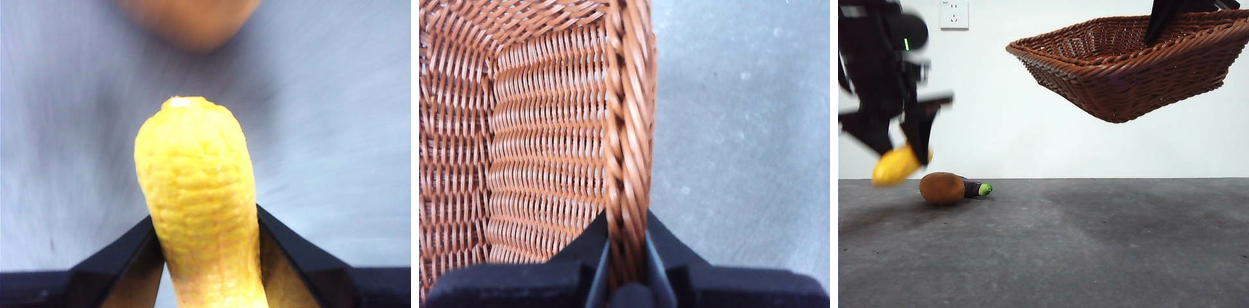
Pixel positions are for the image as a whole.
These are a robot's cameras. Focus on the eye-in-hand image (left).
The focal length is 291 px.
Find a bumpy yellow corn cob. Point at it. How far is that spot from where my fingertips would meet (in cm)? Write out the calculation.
Where the fingertips would meet: pixel (210, 213), depth ~ 13.3 cm
Bumpy yellow corn cob: pixel (199, 198), depth ~ 9.7 cm
Forward = object depth - fingertip depth = 9.7 - 13.3 = -3.6 cm
Right of the fingertips ~ -0.4 cm
Down from the fingertips ~ -1.2 cm
Total distance = sqrt(forward**2 + right**2 + down**2) = sqrt((-3.6)**2 + (-0.4)**2 + (-1.2)**2) = 3.8 cm
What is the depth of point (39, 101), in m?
0.18
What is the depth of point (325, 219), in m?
0.21
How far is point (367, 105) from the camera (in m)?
0.20
